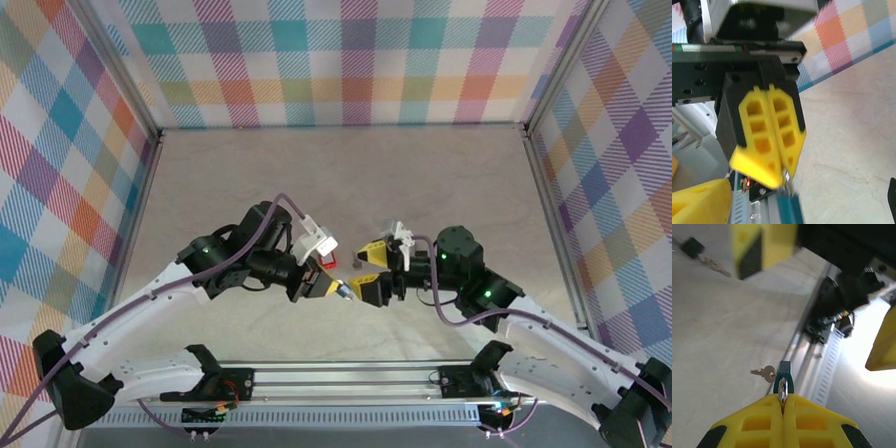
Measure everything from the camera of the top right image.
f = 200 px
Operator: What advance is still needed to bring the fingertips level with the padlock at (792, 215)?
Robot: 1.3 centimetres
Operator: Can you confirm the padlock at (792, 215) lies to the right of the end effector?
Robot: no
